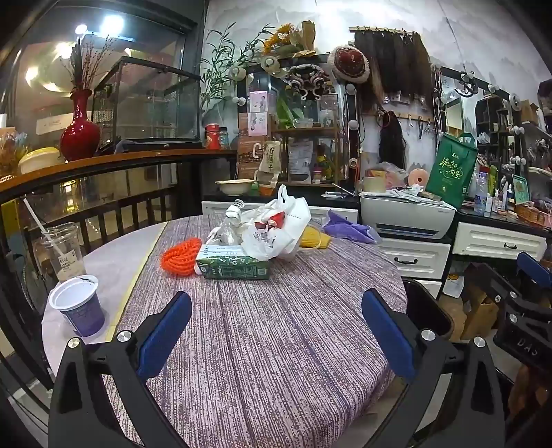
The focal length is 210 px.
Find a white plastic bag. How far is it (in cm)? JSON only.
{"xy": [263, 244], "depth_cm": 32.5}
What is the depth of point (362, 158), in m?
1.041
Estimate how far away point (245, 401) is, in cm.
14.0
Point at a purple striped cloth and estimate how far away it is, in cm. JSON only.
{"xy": [278, 361], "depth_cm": 18.8}
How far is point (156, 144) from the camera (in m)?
0.827
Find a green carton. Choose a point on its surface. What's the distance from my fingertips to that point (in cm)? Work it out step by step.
Where the fingertips would meet: at (276, 286), depth ~ 13.1 cm
Green carton: at (217, 262), depth ~ 32.7 cm
Ahead = object depth - fingertip depth = 32.7 - 13.1 = 19.6 cm
Right of the fingertips ~ -9.4 cm
Down from the fingertips ~ 1.4 cm
Straight-line distance = sqrt(ahead**2 + right**2 + down**2) = sqrt(19.6**2 + (-9.4)**2 + 1.4**2) = 21.8 cm
